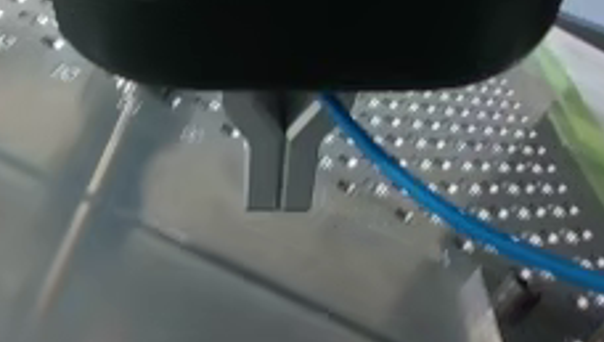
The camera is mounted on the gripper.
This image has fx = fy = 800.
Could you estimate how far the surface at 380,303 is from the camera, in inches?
7.9 inches
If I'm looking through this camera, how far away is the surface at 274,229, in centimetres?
20.6 centimetres
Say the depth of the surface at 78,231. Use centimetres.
16.5 centimetres
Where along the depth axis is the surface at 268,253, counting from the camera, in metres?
0.195 metres
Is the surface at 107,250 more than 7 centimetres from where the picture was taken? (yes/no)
yes
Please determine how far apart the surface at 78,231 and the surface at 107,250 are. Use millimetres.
7 millimetres
